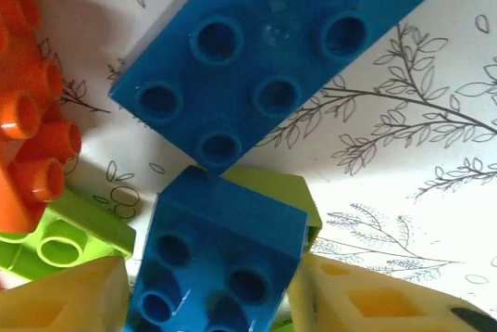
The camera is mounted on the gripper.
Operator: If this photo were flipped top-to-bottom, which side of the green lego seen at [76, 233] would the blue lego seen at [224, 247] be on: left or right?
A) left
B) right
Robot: B
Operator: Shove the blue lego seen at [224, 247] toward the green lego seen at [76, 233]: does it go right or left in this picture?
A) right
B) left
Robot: B
